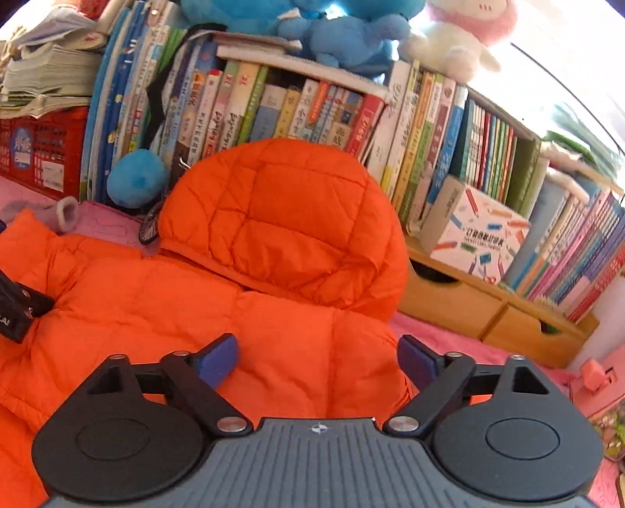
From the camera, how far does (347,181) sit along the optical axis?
0.250 meters

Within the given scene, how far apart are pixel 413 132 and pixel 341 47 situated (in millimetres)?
134

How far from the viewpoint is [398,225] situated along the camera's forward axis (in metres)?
0.258

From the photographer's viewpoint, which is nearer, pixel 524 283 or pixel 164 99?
pixel 164 99

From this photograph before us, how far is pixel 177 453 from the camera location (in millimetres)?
43

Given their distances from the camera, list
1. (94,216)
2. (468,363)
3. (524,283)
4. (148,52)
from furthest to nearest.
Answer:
(524,283), (94,216), (148,52), (468,363)

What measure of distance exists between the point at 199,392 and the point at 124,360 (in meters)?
0.035

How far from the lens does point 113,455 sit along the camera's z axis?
0.124 ft

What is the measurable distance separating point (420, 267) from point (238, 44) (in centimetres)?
34.4

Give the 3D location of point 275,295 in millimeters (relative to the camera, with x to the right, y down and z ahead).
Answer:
(-38, 24, 254)

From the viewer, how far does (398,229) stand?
25.5 centimetres

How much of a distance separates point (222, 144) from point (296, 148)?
10.3cm

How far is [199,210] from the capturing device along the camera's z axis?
0.260 metres

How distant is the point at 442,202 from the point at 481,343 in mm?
207

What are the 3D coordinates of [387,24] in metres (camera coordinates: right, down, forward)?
(0.072, -0.258, 0.222)

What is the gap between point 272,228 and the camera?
26.5 centimetres

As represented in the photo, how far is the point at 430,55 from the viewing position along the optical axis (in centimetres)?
26.7

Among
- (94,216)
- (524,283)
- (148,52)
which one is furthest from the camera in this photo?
(524,283)

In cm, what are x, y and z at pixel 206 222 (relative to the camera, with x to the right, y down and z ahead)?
(-10.7, -4.4, 26.1)

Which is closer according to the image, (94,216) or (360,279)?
(360,279)

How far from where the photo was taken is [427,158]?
32.8 centimetres

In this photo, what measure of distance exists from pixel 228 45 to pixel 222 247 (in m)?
0.237

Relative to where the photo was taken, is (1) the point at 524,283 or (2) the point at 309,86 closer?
(2) the point at 309,86
